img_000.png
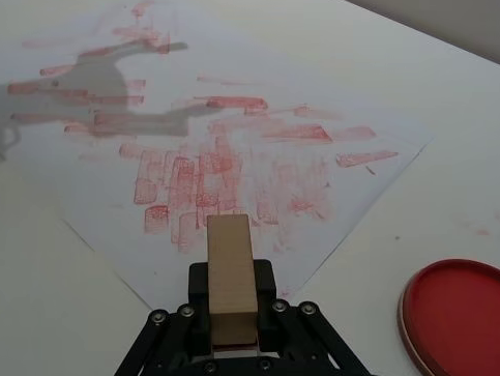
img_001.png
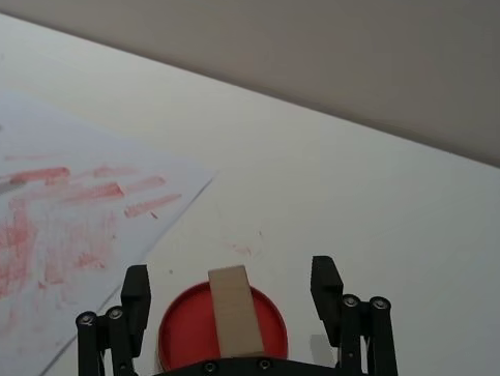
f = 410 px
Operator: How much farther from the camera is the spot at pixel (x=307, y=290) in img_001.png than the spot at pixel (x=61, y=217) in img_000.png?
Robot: 0.034 m
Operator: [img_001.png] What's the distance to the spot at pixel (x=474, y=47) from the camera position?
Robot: 0.304 m
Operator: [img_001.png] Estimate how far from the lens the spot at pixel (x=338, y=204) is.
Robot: 0.286 m
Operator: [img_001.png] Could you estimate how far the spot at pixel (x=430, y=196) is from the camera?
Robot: 0.299 m
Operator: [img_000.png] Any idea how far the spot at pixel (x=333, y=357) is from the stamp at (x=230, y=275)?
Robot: 0.047 m
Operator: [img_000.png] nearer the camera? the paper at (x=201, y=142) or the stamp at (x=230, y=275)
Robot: The stamp
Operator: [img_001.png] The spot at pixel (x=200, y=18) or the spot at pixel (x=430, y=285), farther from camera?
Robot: The spot at pixel (x=200, y=18)
